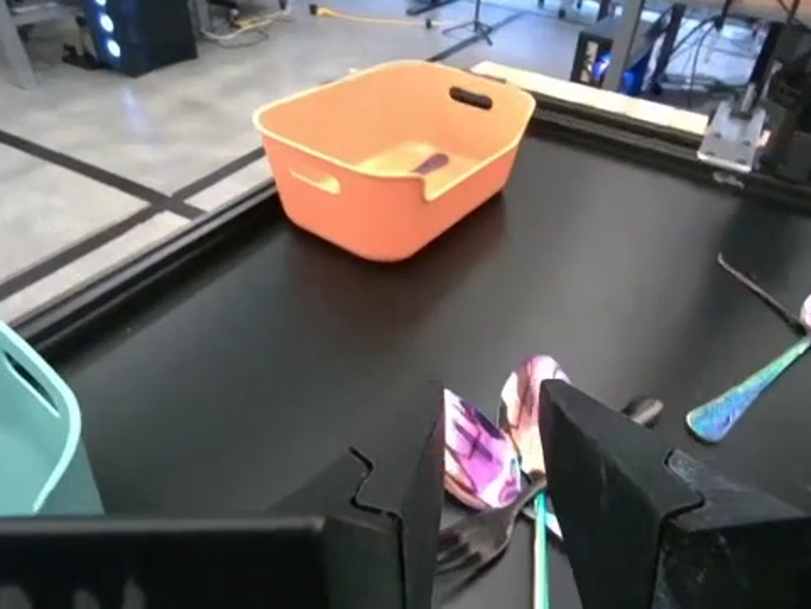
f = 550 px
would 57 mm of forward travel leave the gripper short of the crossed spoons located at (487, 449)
Yes.
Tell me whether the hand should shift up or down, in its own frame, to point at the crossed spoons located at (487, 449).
Down.
